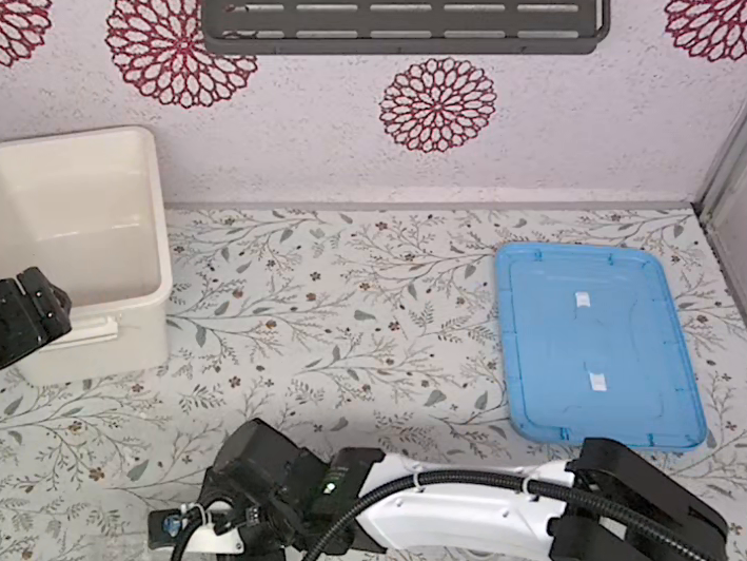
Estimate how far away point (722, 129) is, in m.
1.176
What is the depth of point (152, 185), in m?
1.035
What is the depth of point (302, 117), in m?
1.163
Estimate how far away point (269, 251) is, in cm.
118.6
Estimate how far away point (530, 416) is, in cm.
100.1
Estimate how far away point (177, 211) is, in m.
1.248
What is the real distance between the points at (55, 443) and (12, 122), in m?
0.484
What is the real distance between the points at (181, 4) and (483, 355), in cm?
61.5
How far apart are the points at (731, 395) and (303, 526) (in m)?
0.668
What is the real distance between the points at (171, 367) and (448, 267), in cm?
43.4
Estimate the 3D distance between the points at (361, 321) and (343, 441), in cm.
19.8
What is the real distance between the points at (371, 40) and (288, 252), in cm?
35.4
